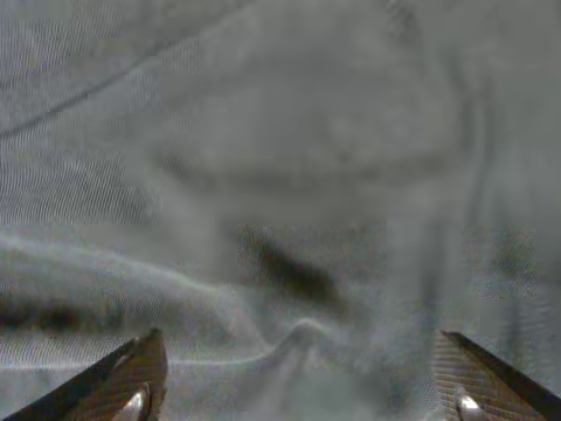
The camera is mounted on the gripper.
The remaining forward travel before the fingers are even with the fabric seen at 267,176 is 4.0cm.
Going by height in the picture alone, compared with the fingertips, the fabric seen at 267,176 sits higher.
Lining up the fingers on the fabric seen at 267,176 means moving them 1.3cm to the left and 3.1cm up.
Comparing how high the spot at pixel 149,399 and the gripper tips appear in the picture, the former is lower.
